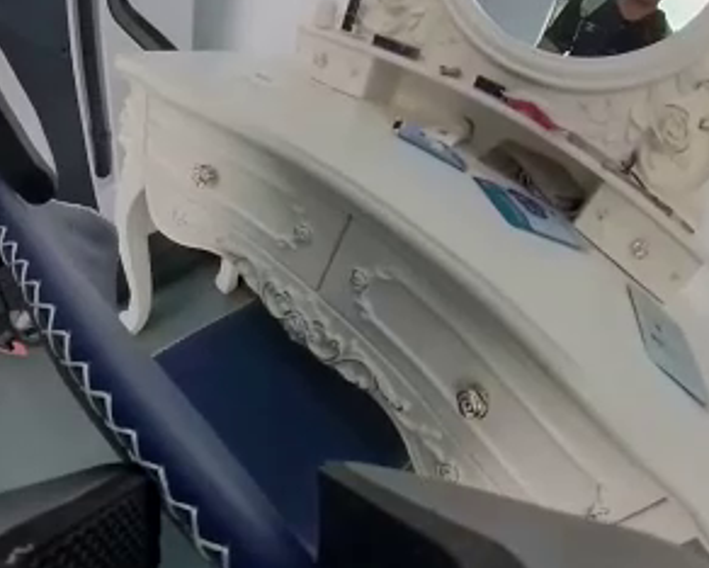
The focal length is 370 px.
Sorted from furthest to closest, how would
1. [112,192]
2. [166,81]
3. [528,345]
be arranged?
[112,192], [166,81], [528,345]

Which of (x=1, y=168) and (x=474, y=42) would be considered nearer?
(x=1, y=168)

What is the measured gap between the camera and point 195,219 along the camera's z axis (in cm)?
50.0

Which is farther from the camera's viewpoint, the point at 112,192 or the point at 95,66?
the point at 112,192

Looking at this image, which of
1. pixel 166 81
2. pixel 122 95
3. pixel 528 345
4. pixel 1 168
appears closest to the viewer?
pixel 1 168

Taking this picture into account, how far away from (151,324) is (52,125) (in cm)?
64.2

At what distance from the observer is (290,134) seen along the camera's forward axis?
0.383m

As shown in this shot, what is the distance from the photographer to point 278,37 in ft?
2.475

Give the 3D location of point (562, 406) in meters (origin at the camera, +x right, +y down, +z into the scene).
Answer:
(0.171, 0.096, 0.290)

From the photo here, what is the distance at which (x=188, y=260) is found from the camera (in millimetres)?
1162

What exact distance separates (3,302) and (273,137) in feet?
2.736

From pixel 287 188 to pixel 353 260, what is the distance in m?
0.111

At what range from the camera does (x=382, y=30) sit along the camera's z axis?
2.064 ft

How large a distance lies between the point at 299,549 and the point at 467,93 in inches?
23.05

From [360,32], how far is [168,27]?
1.425 ft

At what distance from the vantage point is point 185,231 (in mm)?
523

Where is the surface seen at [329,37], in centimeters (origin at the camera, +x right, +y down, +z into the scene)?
(-2.2, -42.2, 57.2)

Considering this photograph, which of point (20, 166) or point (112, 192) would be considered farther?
point (112, 192)

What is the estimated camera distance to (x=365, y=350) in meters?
0.424

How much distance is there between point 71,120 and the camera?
1.836 feet

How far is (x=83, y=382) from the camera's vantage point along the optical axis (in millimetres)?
82

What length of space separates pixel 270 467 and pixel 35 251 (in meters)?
0.463

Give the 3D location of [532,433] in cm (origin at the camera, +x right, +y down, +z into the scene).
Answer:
(16.1, 12.6, 31.3)
